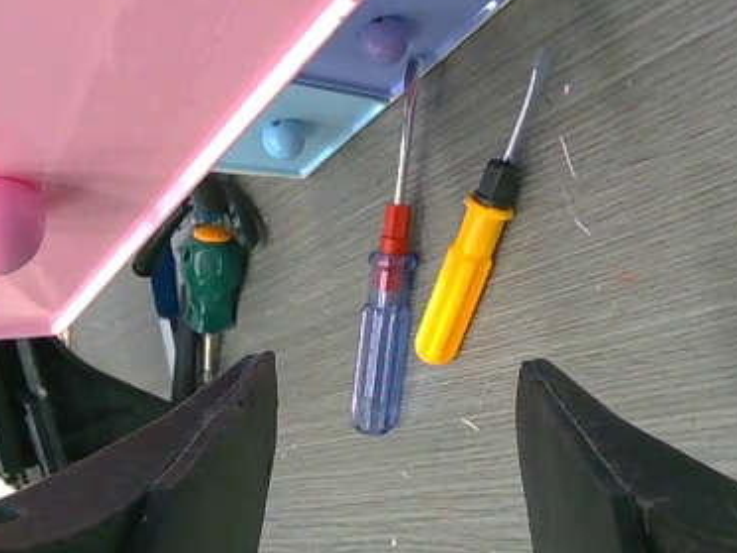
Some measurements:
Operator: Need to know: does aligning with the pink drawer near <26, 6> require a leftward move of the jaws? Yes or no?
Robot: Yes.
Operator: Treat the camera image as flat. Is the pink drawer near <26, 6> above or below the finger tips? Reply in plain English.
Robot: The pink drawer near <26, 6> appears above the finger tips in the camera image.
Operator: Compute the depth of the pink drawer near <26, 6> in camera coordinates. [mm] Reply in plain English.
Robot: The z-distance from the camera to the pink drawer near <26, 6> is 98 millimeters.
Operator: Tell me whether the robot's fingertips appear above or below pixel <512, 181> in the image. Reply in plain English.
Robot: The robot's fingertips appear below pixel <512, 181> in the image.
